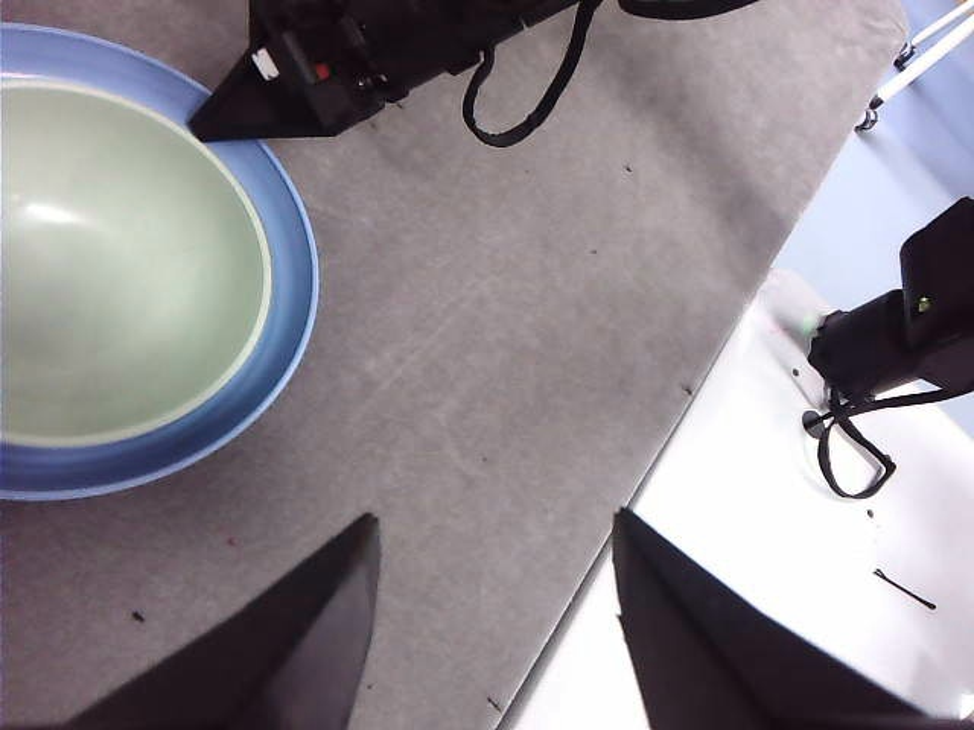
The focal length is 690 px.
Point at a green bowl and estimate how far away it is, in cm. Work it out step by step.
Pixel: (122, 259)
Edge pixels: (135, 104), (135, 435)
Apparent size = 435 − 104 = 331 px
Real size ≈ 13.4 cm
Depth = focal length × real size / apparent size = 690 × 13.4 / 331 = 27.9 cm
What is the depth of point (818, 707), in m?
0.07
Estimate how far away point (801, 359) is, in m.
0.49
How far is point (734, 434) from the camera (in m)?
0.44
